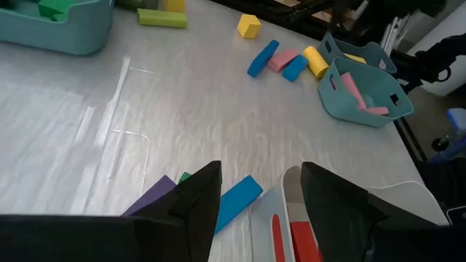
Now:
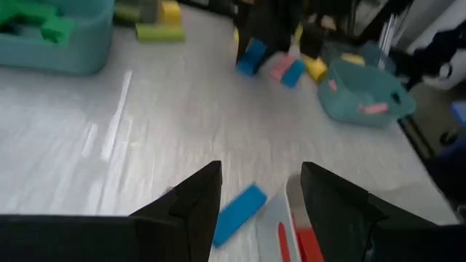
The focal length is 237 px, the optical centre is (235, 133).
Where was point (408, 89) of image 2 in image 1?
[406, 92]
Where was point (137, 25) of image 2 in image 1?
[139, 9]
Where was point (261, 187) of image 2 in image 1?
[256, 179]
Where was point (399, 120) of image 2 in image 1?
[395, 122]
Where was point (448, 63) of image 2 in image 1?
[448, 69]
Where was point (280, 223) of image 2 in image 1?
[275, 215]
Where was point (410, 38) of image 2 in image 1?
[411, 41]
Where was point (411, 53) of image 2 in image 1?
[412, 55]
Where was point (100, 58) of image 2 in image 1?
[99, 40]
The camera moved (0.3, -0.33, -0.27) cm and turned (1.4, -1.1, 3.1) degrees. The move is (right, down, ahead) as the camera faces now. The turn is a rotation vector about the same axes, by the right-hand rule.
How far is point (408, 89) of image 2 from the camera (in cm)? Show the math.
Match in image 1: (406, 92)
Lens distortion: small
With the camera's turn undone = (406, 92) rotated by (-1.4, 1.1, -3.1) degrees = (410, 88)
Parallax in x = 410 - 408 = 2 px, too small to triangulate
Depth by eye ≈ 68.1 cm
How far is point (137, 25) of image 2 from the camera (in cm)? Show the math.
Match in image 1: (139, 9)
Lens distortion: small
With the camera's turn undone = (139, 9) rotated by (-1.4, 1.1, -3.1) degrees = (139, 22)
Parallax in y = 22 - 25 = -3 px, too small to triangulate
Depth by eye ≈ 38.0 cm
